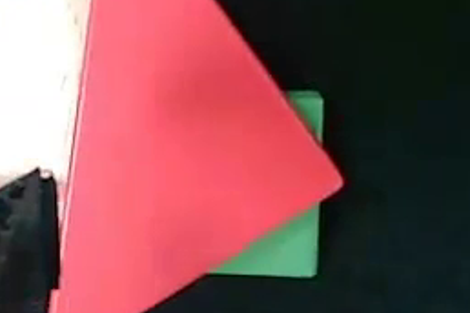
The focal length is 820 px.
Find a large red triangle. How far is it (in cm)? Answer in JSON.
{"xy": [172, 137], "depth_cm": 15.4}
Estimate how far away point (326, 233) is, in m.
0.16
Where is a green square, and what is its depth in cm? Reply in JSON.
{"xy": [281, 242], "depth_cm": 15.9}
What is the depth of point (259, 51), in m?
0.15
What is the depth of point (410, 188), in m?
0.16
